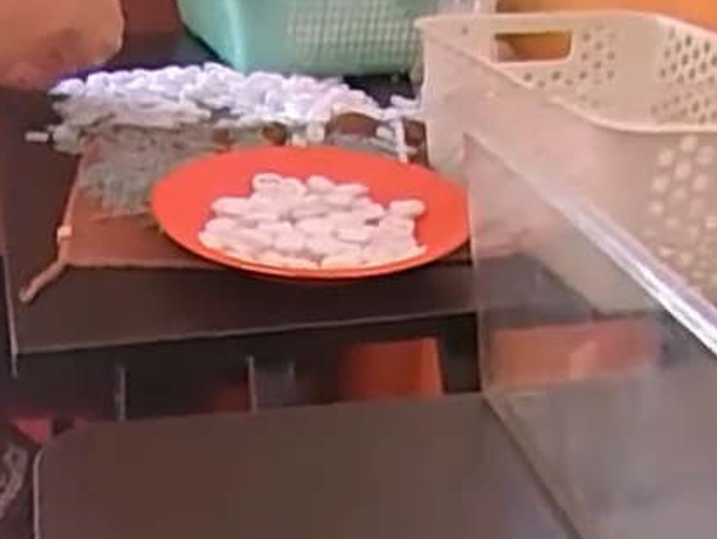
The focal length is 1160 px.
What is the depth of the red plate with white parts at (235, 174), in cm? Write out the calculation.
Endpoints: (150, 208), (470, 223)
Actual size ≈ 20.1 cm
Size in pixels = sqrt((470 - 150)^2 + (223 - 208)^2) = 320 px
Distance = focal length * actual size / size in pixels = 1160 * 20.1 / 320 = 72.9 cm
